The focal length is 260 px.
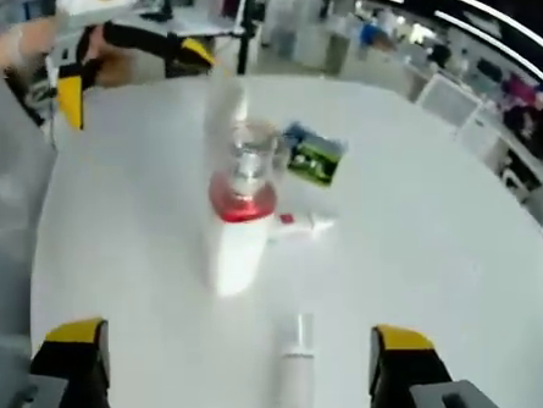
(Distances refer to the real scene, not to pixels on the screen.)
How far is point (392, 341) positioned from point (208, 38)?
77.7cm

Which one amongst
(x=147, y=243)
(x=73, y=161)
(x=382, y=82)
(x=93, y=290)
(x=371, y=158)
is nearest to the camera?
(x=93, y=290)

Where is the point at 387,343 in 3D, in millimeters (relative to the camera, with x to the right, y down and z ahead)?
(49, 57, 87)

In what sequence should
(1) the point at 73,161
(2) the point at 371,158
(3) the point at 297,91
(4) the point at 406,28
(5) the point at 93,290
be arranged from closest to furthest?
(5) the point at 93,290
(1) the point at 73,161
(2) the point at 371,158
(3) the point at 297,91
(4) the point at 406,28

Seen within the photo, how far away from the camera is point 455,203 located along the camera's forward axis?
451mm

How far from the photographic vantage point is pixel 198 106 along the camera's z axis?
1.631 feet

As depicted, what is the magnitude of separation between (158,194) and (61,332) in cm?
25.8

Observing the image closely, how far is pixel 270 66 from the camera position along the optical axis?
323.5cm

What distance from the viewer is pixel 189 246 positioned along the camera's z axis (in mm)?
267

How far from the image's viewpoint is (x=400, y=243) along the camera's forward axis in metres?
0.335

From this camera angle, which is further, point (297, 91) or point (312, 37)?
point (312, 37)

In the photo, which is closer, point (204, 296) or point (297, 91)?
point (204, 296)

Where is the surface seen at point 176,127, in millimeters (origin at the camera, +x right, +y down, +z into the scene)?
(-168, -138, 426)

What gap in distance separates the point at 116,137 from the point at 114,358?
360 millimetres

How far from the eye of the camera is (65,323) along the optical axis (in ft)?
0.549

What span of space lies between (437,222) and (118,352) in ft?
1.605

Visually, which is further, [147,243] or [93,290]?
[147,243]

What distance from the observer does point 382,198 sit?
0.396 meters

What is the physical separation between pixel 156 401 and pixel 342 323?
0.192 meters

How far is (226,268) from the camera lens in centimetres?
19.2

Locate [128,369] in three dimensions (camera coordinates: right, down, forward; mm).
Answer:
(-118, 144, 163)

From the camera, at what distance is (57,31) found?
5.72 inches

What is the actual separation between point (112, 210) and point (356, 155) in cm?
42.5
